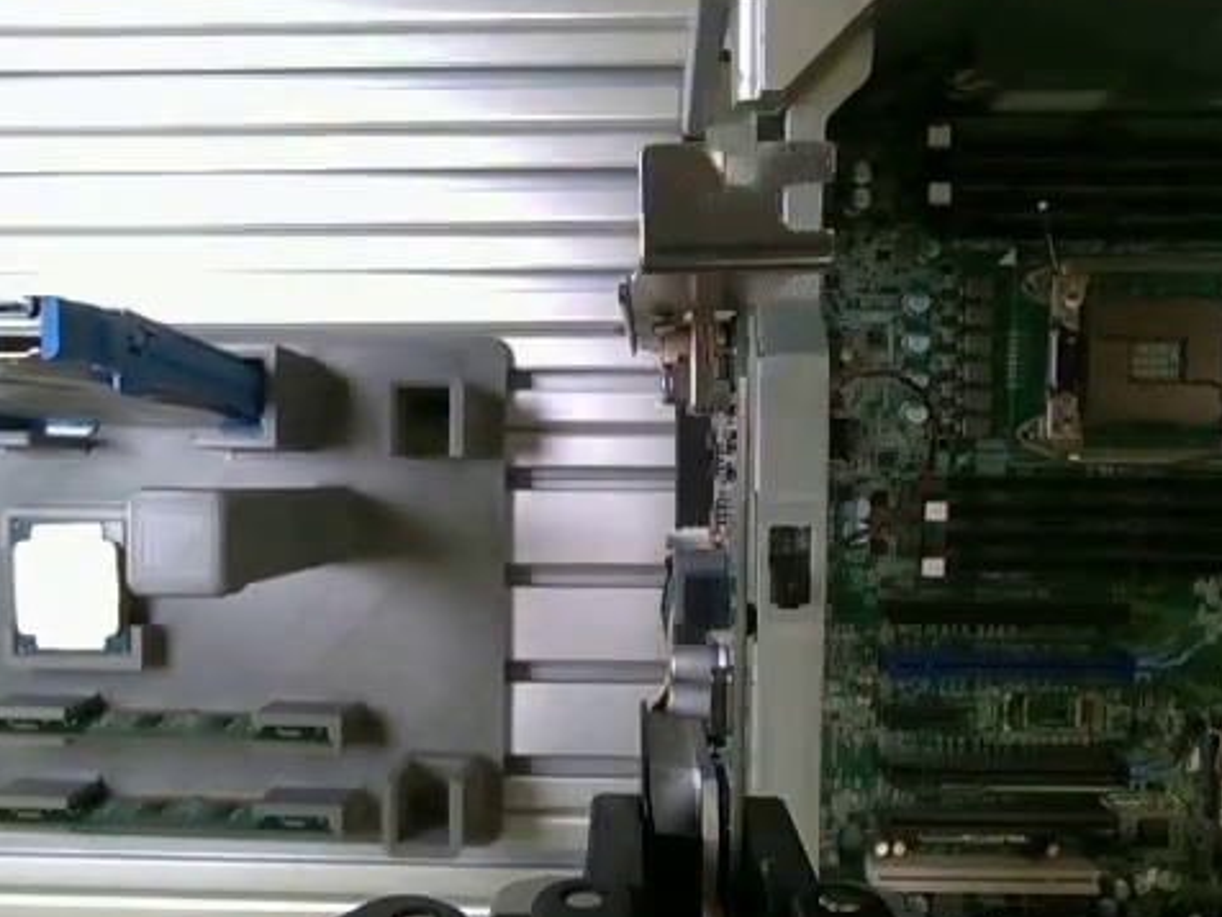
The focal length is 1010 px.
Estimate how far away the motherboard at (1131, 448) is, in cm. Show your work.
Actual size ≈ 30.3 cm
Edge pixels: (1127, 913), (1134, 119)
Size in pixels = √((1134 − 1127)² + (913 − 119)²) = 794 px
Distance from the camera = focal length × actual size / size in pixels = 1010 × 30.3 / 794 = 38.5 cm
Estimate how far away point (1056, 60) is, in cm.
33.6
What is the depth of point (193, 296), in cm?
41.5
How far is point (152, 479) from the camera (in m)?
0.410
